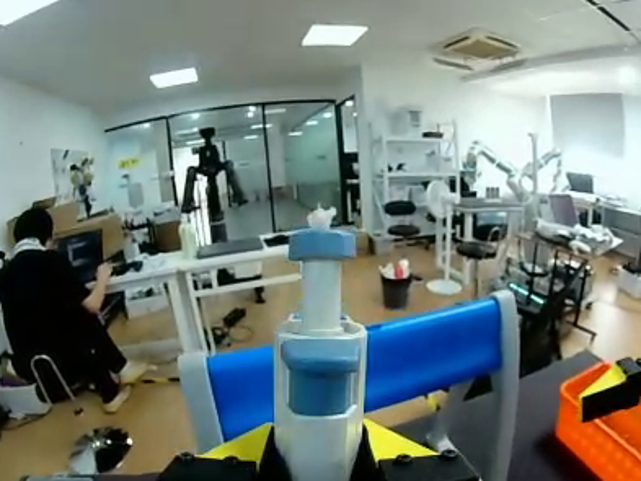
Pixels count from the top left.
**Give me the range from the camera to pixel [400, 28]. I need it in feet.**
about 10.2 feet

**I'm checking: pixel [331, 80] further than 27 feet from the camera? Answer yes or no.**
no

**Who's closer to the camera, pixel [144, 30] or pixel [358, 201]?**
pixel [144, 30]

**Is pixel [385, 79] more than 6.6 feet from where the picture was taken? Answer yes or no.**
yes

